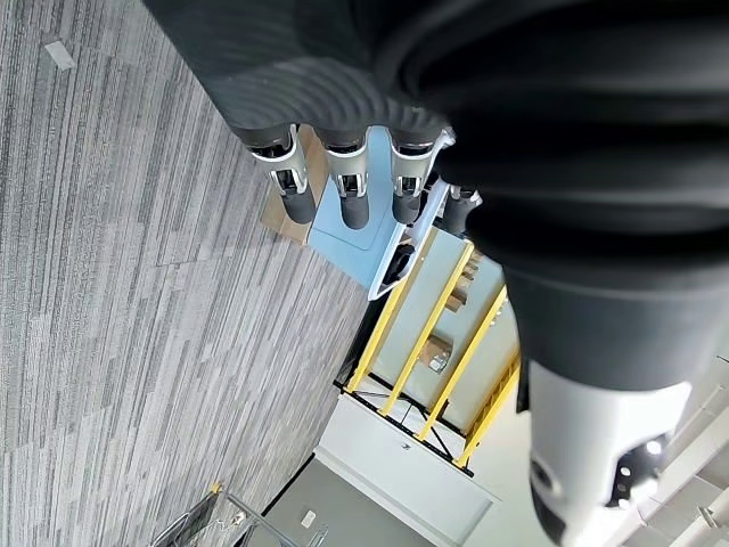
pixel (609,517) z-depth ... 3 in.
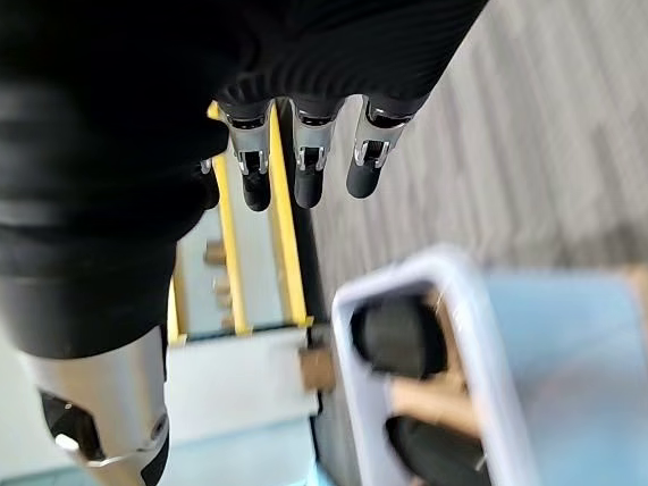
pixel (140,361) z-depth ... 3 in.
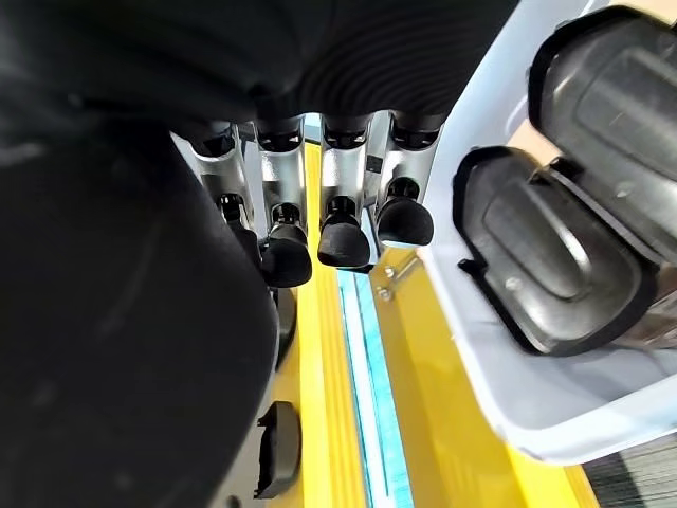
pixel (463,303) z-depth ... 14 in.
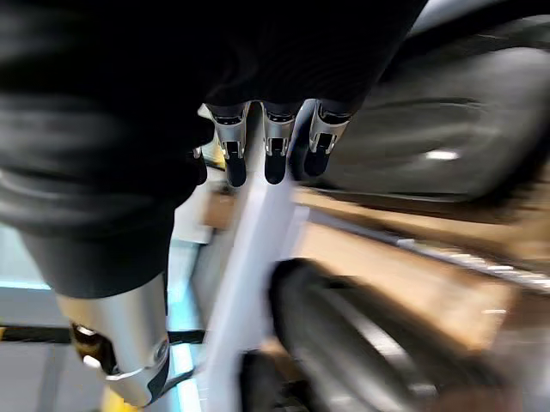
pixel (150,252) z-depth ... 3 in.
